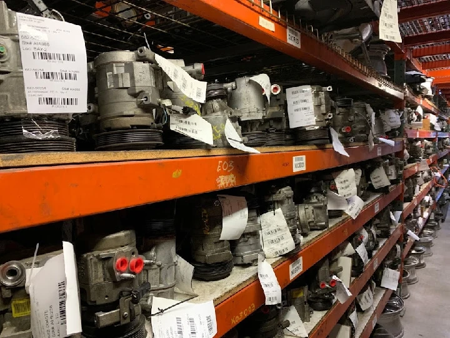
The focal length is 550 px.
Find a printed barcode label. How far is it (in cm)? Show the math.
Position in the image: (62, 302)
Edges: (61, 281), (62, 324)
Span in the image = sqrt((62 - 61)^2 + (324 - 281)^2) = 43 px
Actual span ≈ 6.4 cm
Depth = focal length * actual span / span in the image = 550 * 6.4 / 43 = 81.9 cm
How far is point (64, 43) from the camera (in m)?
0.84
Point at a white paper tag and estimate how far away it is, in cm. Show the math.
Position in the image: (52, 65)
Edges: (39, 16), (64, 111)
Span in the image = sqrt((64 - 39)^2 + (111 - 16)^2) = 98 px
Actual span ≈ 14.8 cm
Depth = focal length * actual span / span in the image = 550 * 14.8 / 98 = 83.1 cm
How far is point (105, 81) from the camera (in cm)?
97.0
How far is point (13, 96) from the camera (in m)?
0.81
